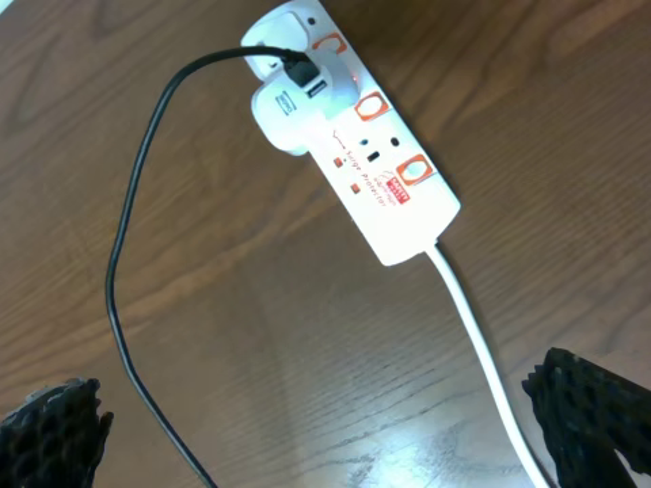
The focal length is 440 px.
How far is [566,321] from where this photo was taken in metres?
0.301

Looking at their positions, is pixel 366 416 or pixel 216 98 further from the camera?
pixel 216 98

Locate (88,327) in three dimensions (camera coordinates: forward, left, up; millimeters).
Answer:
(397, 221, -78)

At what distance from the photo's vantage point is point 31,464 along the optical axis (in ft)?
0.244

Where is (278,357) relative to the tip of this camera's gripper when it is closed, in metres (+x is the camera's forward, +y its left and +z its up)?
(0.256, 0.032, -0.056)

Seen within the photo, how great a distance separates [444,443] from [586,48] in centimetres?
28.7

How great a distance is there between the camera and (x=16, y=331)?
41.9 centimetres

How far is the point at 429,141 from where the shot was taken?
1.057 ft

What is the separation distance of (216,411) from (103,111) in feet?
0.944

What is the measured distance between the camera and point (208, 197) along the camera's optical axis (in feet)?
1.201

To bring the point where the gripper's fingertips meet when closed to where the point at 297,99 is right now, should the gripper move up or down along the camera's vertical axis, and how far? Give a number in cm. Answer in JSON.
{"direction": "up", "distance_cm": 12.8}

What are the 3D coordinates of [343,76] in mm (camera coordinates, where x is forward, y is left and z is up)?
(280, -11, 107)

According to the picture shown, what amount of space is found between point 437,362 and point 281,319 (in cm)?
12.2

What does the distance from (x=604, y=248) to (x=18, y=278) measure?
1.652ft

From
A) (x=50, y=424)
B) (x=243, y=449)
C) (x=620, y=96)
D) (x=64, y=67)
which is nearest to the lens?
(x=50, y=424)

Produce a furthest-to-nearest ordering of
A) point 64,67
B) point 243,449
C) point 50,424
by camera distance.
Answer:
1. point 64,67
2. point 243,449
3. point 50,424

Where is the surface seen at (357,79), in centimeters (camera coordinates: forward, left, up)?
(31.2, -2.2, 11.7)

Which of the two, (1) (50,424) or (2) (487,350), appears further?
(2) (487,350)

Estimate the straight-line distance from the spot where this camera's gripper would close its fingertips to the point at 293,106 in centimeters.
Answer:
22.6

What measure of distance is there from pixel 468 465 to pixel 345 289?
15.1 centimetres

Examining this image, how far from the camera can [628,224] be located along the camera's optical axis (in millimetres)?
292

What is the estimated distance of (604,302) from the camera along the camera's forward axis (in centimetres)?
29.5

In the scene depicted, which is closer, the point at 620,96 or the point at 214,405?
the point at 620,96

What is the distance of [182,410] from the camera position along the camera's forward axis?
14.65 inches

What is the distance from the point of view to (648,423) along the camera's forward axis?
65 millimetres

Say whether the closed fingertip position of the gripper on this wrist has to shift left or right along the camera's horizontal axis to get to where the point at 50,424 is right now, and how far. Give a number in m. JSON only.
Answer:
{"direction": "left", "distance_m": 0.045}

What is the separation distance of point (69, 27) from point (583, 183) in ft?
1.507
